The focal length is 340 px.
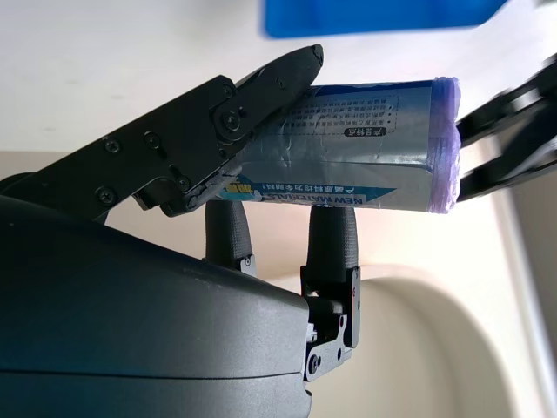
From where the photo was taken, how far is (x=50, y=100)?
36.9 cm

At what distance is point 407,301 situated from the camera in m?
1.25

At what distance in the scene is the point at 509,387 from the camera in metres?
1.10

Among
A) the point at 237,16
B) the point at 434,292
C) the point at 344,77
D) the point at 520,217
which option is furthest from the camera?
the point at 520,217

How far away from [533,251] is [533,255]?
21 mm

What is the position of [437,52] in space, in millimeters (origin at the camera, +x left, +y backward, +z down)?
(-172, -384, -178)

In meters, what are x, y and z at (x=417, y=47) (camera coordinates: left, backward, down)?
(-0.143, -0.370, -0.177)

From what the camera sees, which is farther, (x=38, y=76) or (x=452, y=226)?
(x=452, y=226)

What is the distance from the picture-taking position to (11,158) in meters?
0.48

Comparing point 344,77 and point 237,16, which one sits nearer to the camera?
point 237,16

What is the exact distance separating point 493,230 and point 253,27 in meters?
1.46

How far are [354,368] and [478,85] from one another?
96.4 centimetres

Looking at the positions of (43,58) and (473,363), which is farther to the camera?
(473,363)

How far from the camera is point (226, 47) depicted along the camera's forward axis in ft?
1.07

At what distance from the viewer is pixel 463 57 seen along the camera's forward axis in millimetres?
400

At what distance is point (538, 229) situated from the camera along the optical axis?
1.59 meters

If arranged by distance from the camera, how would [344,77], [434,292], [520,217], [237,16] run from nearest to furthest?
[237,16], [344,77], [434,292], [520,217]

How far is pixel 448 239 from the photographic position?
130.6 centimetres

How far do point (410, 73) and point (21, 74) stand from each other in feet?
1.37

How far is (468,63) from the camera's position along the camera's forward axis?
0.41 metres

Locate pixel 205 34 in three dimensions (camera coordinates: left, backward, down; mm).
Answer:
(72, -305, -158)

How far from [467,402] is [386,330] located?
1.253 ft

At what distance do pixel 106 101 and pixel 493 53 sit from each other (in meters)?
0.45
